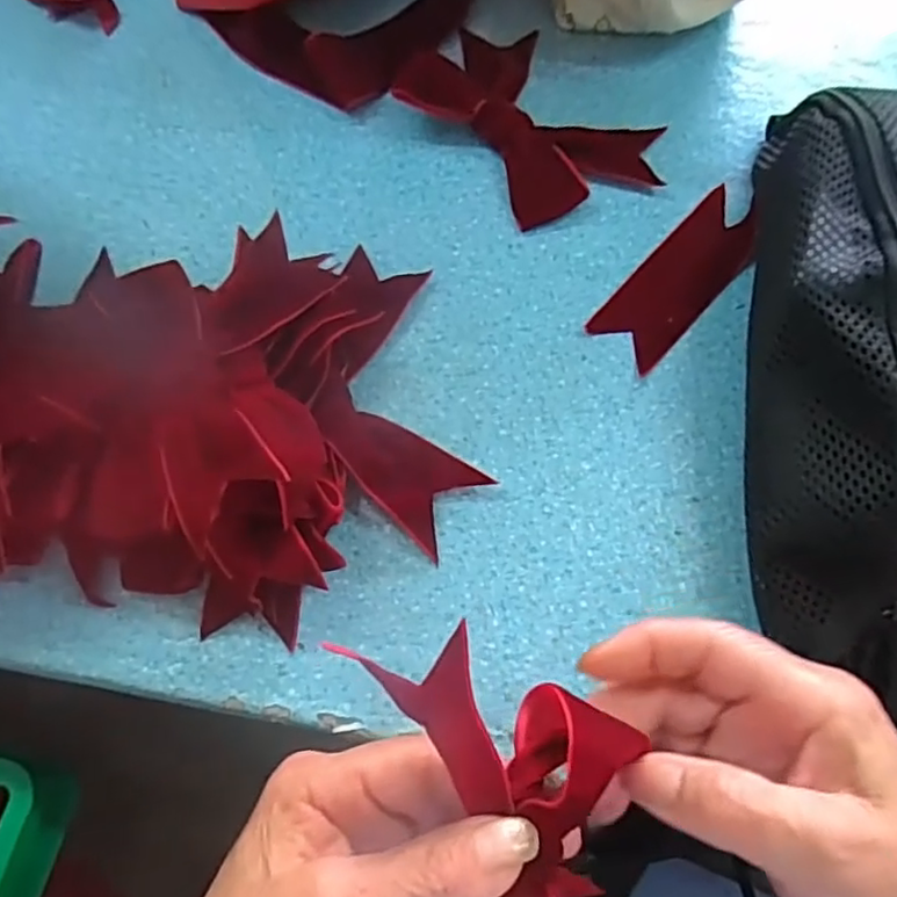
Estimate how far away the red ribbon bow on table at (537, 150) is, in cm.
38.0
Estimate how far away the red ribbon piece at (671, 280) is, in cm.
35.5
